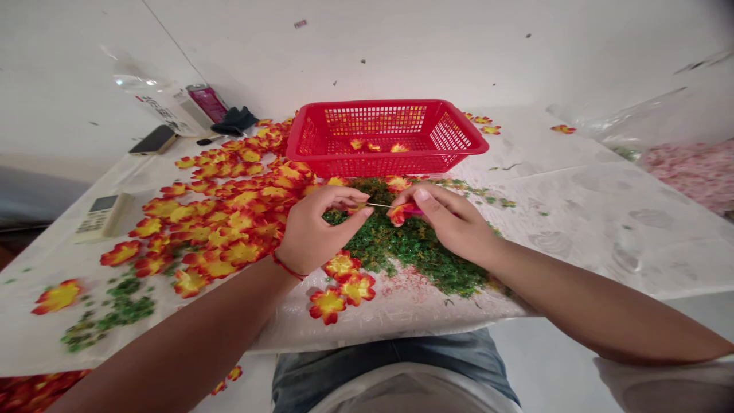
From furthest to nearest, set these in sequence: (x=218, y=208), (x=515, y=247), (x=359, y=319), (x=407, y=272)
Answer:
(x=218, y=208), (x=407, y=272), (x=359, y=319), (x=515, y=247)

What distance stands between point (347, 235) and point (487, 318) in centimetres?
23.7

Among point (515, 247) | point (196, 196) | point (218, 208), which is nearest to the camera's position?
point (515, 247)

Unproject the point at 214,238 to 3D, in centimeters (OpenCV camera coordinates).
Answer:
(-23.9, 7.0, 28.7)

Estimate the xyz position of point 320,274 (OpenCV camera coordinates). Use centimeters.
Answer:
(-6.4, 13.6, 26.4)

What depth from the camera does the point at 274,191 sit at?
0.974ft

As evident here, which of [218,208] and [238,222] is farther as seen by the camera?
[218,208]

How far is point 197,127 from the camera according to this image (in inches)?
17.84

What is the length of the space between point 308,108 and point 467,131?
333 millimetres

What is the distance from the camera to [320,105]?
409 mm

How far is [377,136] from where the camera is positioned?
464 millimetres

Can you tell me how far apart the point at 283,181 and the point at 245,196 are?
7.1 cm

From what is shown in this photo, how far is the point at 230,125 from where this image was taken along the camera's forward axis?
1.501 ft

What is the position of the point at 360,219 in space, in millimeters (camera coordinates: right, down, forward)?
(-4, 24, 226)

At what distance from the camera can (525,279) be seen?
19.3 cm

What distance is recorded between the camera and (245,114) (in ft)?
1.621

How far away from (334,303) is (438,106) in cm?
55.5

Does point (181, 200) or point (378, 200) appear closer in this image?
point (378, 200)

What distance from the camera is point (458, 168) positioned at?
16.08 inches

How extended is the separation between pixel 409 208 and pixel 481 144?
0.226m

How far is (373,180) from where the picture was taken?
1.148 feet

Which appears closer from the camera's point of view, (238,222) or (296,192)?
(238,222)

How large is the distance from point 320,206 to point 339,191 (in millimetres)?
33
